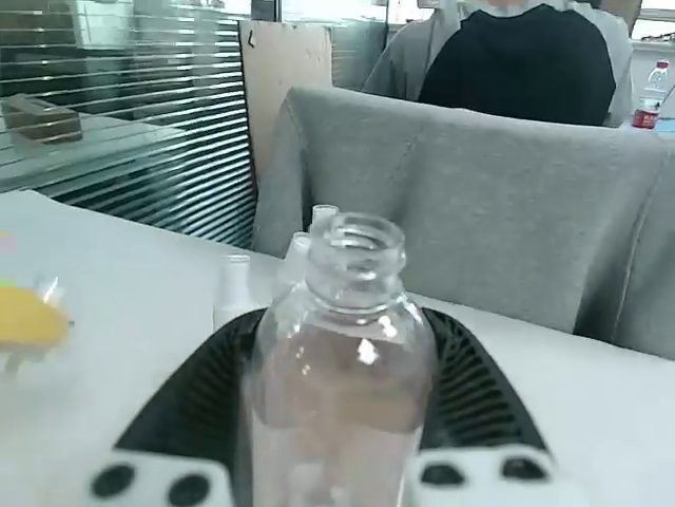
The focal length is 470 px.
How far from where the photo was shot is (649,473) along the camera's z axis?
1.055 feet

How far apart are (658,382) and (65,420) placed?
1.541ft

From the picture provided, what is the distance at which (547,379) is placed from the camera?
0.41 metres

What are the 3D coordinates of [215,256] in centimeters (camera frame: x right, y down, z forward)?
(-17.0, 0.3, 60.8)

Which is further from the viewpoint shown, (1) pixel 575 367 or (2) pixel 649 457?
(1) pixel 575 367

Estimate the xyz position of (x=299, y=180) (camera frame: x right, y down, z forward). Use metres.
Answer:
(-0.055, -0.082, 0.530)

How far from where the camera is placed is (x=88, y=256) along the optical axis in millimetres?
579

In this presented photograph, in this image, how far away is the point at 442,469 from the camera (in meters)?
0.07

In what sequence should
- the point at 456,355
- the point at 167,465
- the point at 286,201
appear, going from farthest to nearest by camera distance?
1. the point at 286,201
2. the point at 456,355
3. the point at 167,465

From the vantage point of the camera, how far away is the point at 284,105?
0.51 m

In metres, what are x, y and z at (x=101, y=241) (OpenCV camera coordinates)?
(-0.321, -0.016, 0.620)

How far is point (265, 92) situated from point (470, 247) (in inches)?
31.39

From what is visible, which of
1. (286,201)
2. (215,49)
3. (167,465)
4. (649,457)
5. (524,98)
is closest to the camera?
(167,465)

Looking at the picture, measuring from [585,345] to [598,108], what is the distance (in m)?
0.41

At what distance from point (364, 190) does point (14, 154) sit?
0.62m

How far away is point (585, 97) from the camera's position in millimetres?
689

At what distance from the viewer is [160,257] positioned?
593mm

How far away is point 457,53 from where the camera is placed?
2.331 feet

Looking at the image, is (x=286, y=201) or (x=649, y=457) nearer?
(x=649, y=457)

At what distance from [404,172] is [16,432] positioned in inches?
14.61

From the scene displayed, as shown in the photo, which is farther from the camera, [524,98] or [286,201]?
[524,98]

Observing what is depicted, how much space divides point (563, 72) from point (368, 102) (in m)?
0.38

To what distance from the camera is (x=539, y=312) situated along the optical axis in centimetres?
44.8
